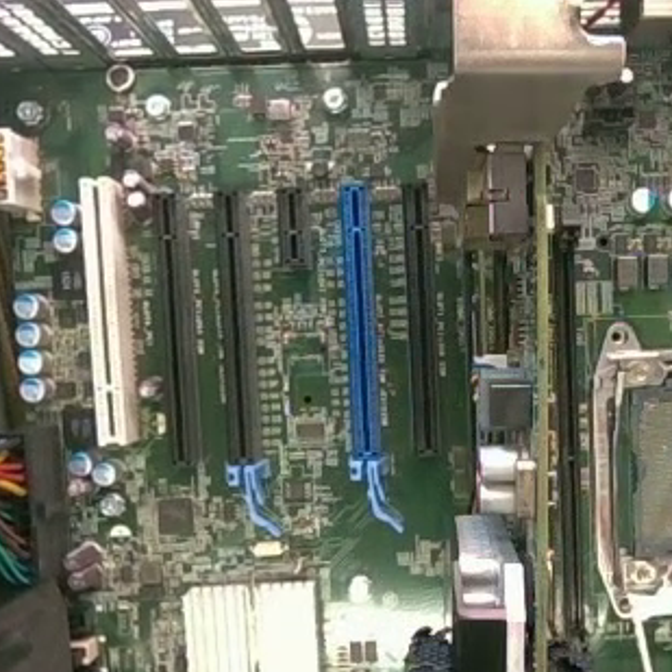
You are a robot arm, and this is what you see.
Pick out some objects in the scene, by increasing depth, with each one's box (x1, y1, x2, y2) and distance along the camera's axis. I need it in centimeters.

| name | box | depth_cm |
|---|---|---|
| white PCI slot | [80, 176, 141, 446] | 27.3 |
| black RAM slot | [276, 189, 311, 270] | 27.8 |
| black PCIe slot | [402, 185, 439, 455] | 28.1 |
| black PCIe slot | [152, 194, 202, 468] | 28.2 |
| black RAM slot | [213, 191, 261, 465] | 28.2 |
| blue PCIe slot | [339, 183, 405, 533] | 28.3 |
| black PCIe slot | [550, 231, 585, 639] | 29.5 |

